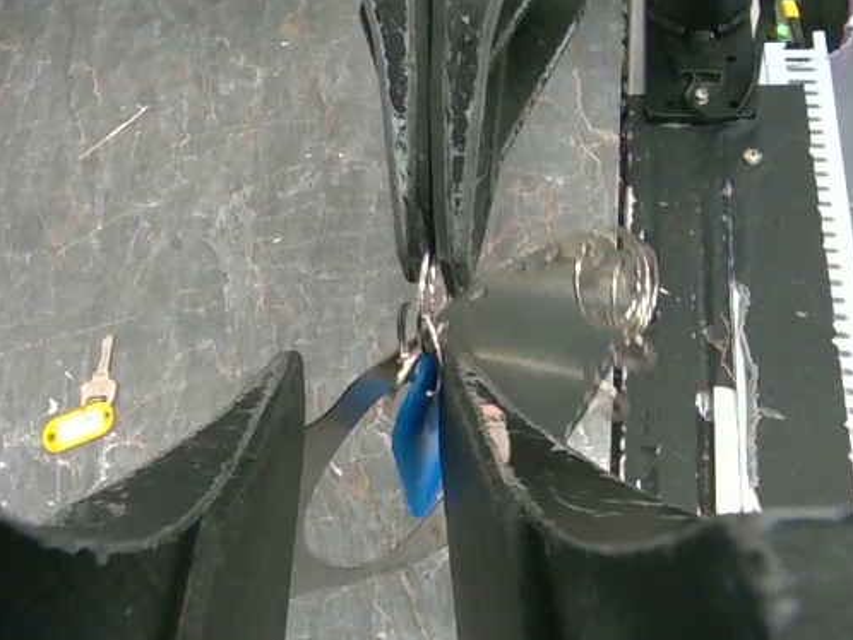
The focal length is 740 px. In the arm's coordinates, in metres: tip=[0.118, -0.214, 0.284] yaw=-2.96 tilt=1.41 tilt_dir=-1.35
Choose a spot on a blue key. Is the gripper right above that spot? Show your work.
Blue key: pixel (413, 432)
Spot straight below the gripper: (487, 568)
Gap right in the picture ~ 0.009 m (measured parallel to the ground, though from here the point appears left of the landing spot)
Gap up in the picture ~ -0.014 m (measured parallel to the ground, though from here the point appears above the landing spot)
Picture right, in the arm's axes = (cos(yaw), sin(yaw)) = (cos(-2.96), sin(-2.96)) = (-0.984, -0.181)
Picture up, in the arm's axes = (-sin(yaw), cos(yaw)) = (0.181, -0.984)
Move = gap right * picture right + gap up * picture up = 0.009 * (-0.984, -0.181) + (-0.014) * (0.181, -0.984) = (-0.011, 0.012) m
New position = tip + move = (0.118, -0.214) + (-0.011, 0.012) = (0.107, -0.202) m
Distance to move = sqrt((-0.011)**2 + 0.012**2) = 0.016 m
Lined up (within 0.02 m)? 0.016 < 0.02, so yes
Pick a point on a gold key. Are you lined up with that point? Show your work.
Gold key: pixel (86, 423)
Spot straight below the gripper: (487, 568)
Gap right in the picture ~ -0.244 m
Gap up in the picture ~ 0.094 m
Picture right, in the arm's axes = (cos(yaw), sin(yaw)) = (cos(-2.96), sin(-2.96)) = (-0.984, -0.181)
Picture up, in the arm's axes = (-sin(yaw), cos(yaw)) = (0.181, -0.984)
Move = gap right * picture right + gap up * picture up = -0.244 * (-0.984, -0.181) + 0.094 * (0.181, -0.984) = (0.257, -0.048) m
New position = tip + move = (0.118, -0.214) + (0.257, -0.048) = (0.375, -0.262) m
Distance to move = sqrt(0.257**2 + (-0.048)**2) = 0.261 m
Lined up (within 0.02 m)? 0.261 >= 0.02, so no
